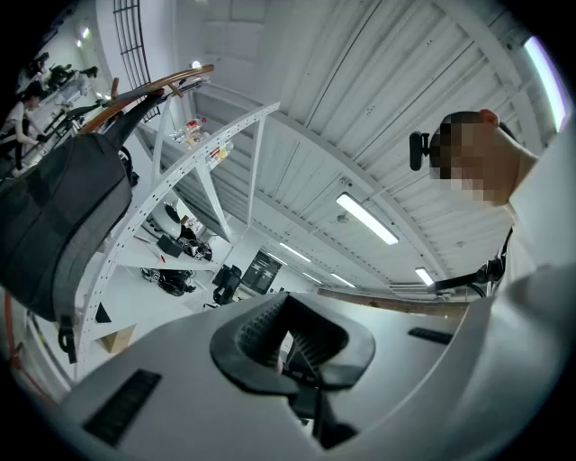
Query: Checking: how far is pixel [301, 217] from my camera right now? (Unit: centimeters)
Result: 344.3
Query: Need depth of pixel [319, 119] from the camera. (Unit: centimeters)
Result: 134.8
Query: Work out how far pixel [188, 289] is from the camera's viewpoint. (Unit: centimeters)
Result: 127.3
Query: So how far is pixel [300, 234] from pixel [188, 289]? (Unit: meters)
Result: 3.322
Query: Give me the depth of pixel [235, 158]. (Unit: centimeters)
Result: 101.5
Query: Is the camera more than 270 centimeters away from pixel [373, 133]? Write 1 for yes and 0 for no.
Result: 0
